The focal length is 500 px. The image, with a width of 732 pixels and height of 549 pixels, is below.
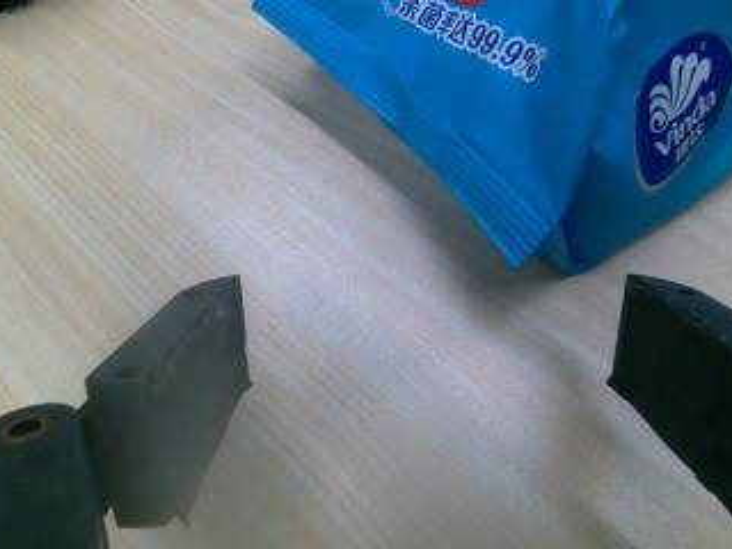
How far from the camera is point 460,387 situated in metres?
0.116

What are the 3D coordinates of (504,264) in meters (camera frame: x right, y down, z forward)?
(0.037, -0.003, 0.129)

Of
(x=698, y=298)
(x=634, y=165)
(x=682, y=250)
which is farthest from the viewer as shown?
(x=682, y=250)

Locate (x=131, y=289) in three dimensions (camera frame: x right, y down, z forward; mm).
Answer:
(-62, 4, 134)

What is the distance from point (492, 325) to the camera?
122 mm

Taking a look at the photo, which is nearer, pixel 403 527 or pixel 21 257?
pixel 403 527

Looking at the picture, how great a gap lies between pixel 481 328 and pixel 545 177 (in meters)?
0.043

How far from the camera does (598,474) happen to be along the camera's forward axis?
0.347 ft

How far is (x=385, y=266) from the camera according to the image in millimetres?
131

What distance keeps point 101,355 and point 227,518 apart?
2.04 inches

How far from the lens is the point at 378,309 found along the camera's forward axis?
126 millimetres

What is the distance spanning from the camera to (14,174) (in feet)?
0.506

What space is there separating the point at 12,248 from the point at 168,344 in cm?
10.2

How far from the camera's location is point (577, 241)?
11.2 cm

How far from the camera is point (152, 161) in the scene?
0.153 meters

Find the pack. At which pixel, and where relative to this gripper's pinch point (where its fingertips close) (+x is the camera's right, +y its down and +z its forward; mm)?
[589,104], offset (27, -37, -24)

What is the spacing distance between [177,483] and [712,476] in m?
0.077

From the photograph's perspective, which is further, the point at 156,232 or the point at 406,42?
the point at 156,232
